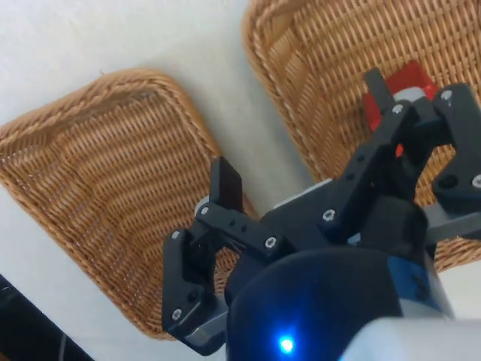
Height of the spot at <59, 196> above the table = 0.039 meters
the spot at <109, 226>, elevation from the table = 0.020 meters
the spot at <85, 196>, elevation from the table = 0.020 meters
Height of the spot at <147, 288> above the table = 0.032 meters
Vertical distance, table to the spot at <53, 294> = 0.000 meters
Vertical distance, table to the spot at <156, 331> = 0.062 meters
